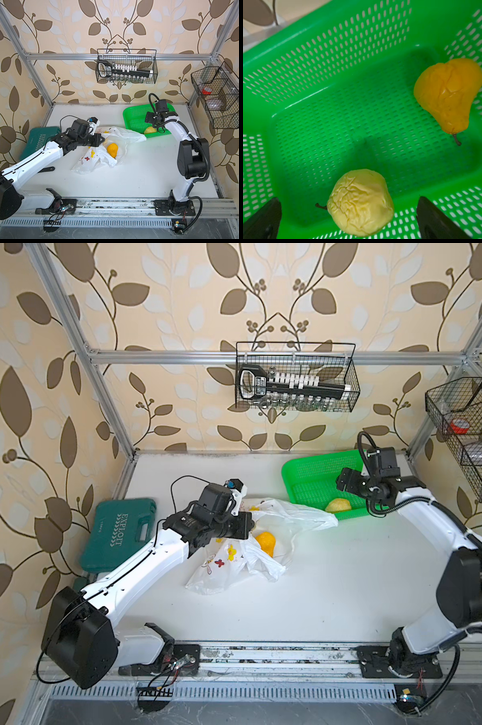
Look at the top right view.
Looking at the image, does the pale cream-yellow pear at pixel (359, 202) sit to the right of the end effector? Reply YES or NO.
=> YES.
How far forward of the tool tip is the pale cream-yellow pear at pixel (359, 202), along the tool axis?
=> Approximately 1.5 inches.
